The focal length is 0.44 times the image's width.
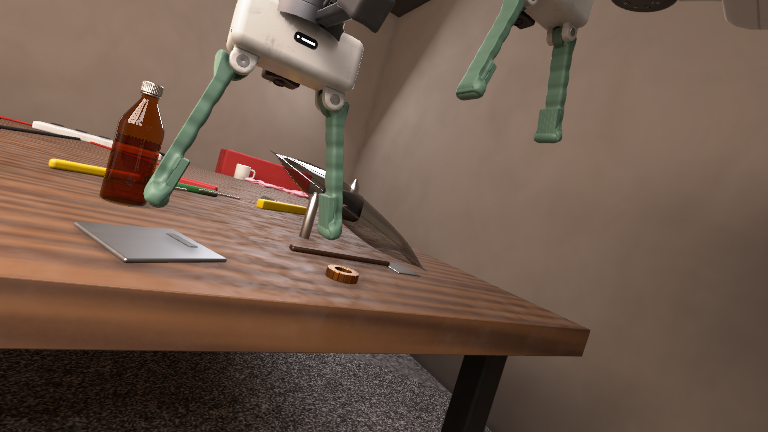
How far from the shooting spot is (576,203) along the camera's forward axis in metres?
1.592

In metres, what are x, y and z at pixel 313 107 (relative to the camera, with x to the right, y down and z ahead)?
(-0.651, -1.002, 3.249)

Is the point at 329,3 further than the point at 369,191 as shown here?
No

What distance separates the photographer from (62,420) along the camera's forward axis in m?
1.069

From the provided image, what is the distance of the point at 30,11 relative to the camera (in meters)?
2.244

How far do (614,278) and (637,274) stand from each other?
0.082 meters

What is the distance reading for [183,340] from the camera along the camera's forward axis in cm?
34.1

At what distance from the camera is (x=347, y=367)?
189.1cm

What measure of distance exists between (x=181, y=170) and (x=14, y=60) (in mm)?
3131

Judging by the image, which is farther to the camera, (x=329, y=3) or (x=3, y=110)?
(x=3, y=110)

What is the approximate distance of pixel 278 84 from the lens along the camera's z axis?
327mm

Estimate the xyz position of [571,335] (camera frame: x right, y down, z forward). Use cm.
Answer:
(37.2, 23.7, 69.8)

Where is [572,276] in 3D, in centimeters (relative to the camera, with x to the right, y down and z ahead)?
(82.2, 26.4, 153.5)

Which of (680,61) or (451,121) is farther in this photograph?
(451,121)

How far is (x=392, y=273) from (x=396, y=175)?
2.235 meters

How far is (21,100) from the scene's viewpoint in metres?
2.298

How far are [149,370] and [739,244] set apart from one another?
84.88 inches

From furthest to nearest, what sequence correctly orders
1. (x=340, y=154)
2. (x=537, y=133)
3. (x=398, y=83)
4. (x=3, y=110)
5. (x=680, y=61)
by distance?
(x=398, y=83) > (x=3, y=110) > (x=680, y=61) > (x=537, y=133) > (x=340, y=154)

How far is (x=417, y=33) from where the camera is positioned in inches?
123.13

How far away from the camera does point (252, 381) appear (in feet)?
5.022

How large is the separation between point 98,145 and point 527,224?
212.3cm

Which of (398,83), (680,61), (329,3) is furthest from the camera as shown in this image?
(398,83)

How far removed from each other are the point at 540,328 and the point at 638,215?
3.424 feet
